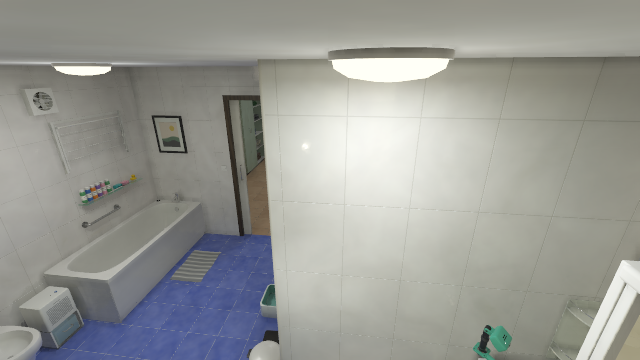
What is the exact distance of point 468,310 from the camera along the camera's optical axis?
1.537 meters

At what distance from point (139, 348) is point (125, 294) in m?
0.574

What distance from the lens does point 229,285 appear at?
3356 millimetres

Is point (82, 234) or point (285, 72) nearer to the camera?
point (285, 72)

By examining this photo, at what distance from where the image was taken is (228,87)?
11.673 ft

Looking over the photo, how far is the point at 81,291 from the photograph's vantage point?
9.066ft

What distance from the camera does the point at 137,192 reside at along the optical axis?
12.808ft

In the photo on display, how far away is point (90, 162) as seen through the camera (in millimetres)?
3193

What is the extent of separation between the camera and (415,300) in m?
1.560

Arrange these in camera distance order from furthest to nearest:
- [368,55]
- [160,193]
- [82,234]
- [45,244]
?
[160,193] > [82,234] > [45,244] > [368,55]

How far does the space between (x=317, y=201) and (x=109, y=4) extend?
125.3cm

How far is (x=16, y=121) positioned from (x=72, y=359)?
2160mm

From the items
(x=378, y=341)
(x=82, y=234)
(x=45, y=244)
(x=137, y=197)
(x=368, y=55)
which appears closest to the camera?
(x=368, y=55)

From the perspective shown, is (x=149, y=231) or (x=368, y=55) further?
(x=149, y=231)

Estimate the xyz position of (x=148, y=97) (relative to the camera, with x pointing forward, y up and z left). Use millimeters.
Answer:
(3747, 1096, 2278)

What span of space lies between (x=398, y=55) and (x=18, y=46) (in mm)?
729

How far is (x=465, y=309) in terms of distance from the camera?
5.044ft

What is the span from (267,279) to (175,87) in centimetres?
271.4

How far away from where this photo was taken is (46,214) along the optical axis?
276.1 centimetres

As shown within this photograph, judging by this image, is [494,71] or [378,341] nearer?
[494,71]

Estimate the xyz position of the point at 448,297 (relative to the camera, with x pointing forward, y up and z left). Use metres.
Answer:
(1.524, -0.635, -0.694)

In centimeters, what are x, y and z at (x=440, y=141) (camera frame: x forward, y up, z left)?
(123.4, 16.8, -52.7)

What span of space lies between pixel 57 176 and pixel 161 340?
1941mm
